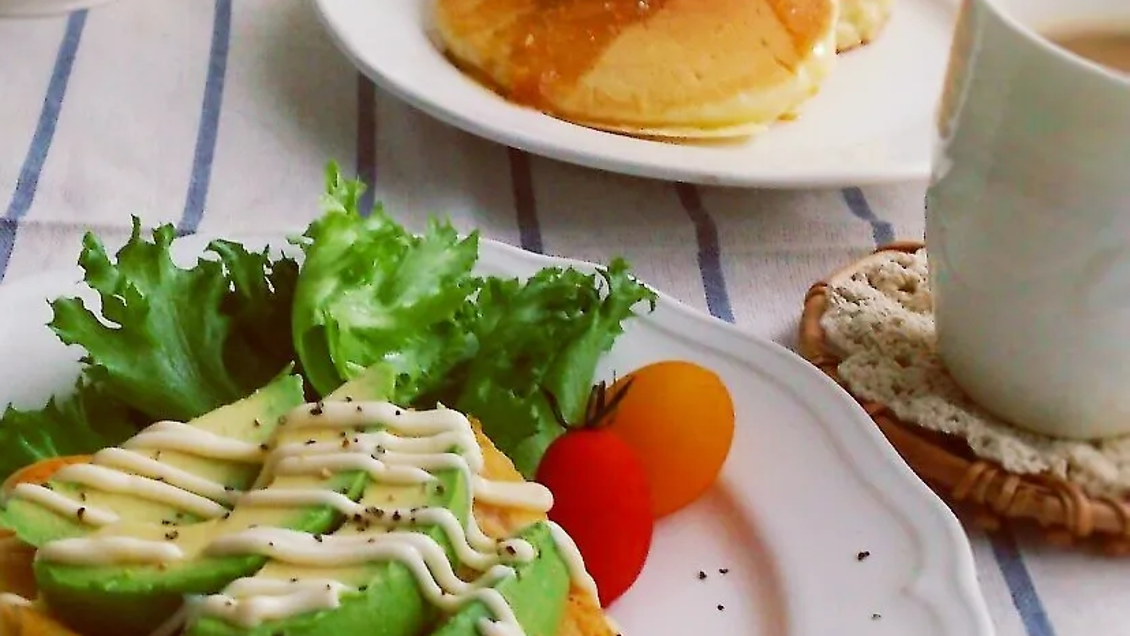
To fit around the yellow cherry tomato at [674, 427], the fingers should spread 2.5cm.
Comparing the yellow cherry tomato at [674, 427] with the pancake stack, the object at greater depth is the pancake stack.
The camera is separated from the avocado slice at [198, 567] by 40.1cm.
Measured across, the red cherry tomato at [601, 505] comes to 2.2cm.
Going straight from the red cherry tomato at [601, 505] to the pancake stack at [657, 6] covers 20.1cm.
